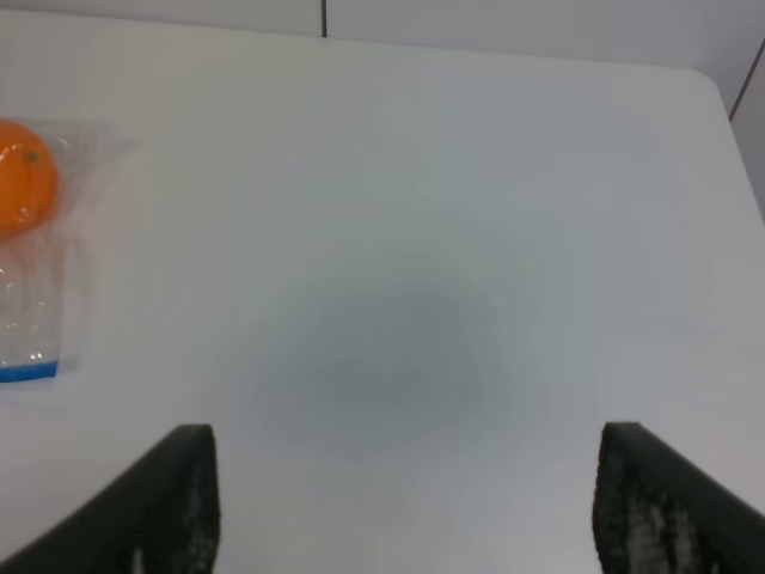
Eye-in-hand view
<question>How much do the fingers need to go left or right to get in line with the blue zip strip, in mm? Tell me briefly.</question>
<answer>210 mm left.</answer>
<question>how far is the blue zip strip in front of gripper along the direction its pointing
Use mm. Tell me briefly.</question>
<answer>The blue zip strip: 286 mm.</answer>
